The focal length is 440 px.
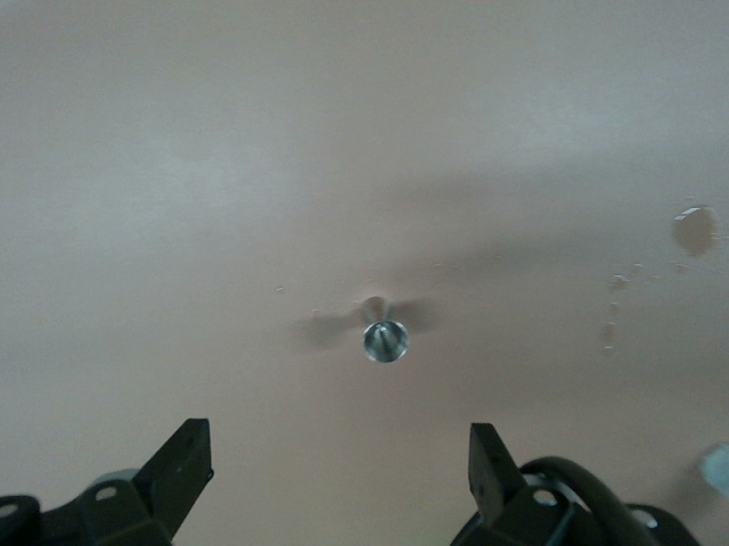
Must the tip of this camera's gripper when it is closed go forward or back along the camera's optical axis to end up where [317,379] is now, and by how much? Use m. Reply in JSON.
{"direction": "forward", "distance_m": 0.425}

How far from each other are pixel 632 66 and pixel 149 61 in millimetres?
574

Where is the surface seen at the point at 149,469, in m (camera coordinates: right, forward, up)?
(-0.058, 0.117, -0.051)

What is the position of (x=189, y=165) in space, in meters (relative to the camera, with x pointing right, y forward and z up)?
(-0.211, 0.521, 0.133)

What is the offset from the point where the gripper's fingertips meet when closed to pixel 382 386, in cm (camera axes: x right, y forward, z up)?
(3.0, 43.5, -8.5)

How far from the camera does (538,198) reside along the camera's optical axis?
56.3cm

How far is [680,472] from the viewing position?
668 mm

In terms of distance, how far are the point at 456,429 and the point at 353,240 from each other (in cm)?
30.5

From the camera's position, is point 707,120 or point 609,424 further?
point 609,424

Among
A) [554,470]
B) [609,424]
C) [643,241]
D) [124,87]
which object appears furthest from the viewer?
[609,424]

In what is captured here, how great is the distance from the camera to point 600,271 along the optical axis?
1.937ft

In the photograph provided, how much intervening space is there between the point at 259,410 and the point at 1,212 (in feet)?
1.28

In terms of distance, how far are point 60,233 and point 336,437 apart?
17.06 inches

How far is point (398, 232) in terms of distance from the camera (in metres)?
0.56

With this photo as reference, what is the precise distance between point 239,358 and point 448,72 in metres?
0.44

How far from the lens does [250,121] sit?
0.52 meters

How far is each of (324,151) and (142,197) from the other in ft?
0.73

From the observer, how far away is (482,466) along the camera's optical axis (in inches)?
5.30

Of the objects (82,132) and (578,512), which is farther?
(82,132)

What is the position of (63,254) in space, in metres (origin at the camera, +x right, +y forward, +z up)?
(-0.369, 0.530, 0.029)

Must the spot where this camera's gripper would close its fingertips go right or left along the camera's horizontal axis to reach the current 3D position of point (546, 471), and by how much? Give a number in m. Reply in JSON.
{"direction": "right", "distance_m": 0.064}

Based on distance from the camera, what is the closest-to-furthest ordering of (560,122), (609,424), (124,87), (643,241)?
(124,87) < (560,122) < (643,241) < (609,424)

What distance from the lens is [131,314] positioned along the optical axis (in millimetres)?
552

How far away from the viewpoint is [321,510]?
63.1 cm

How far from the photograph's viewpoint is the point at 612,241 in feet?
1.91

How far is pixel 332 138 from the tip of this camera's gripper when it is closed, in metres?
0.43

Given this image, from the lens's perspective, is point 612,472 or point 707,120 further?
point 612,472
